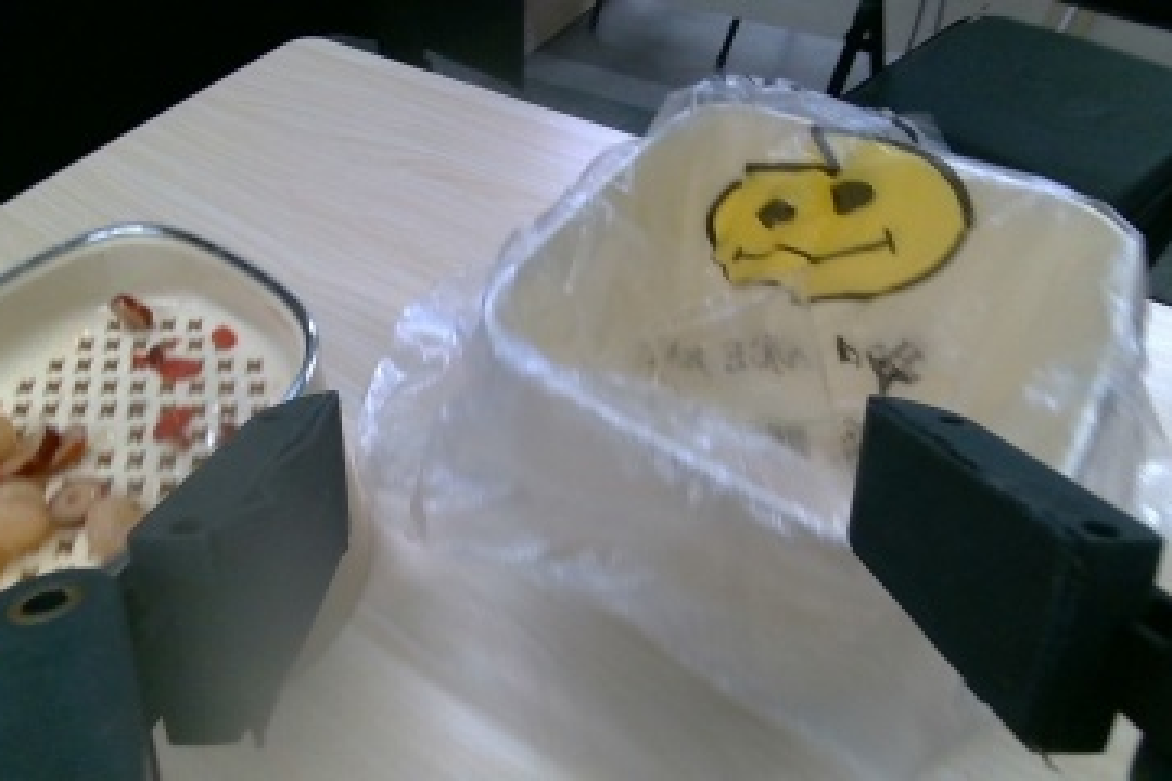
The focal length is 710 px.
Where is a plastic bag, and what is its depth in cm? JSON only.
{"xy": [782, 265], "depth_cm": 30.6}
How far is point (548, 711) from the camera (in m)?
0.277
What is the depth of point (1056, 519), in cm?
6.7
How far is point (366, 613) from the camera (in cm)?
30.6
